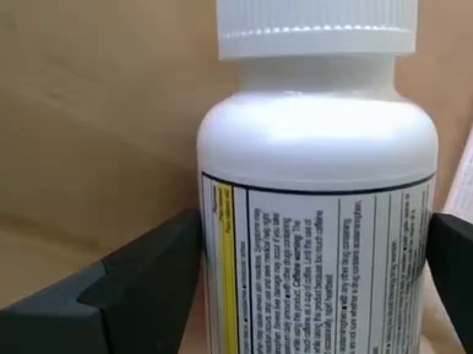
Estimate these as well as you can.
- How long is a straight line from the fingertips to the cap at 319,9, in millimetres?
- Right now, the cap at 319,9 is 58 millimetres from the gripper tips.
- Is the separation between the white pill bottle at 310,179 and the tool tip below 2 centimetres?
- no
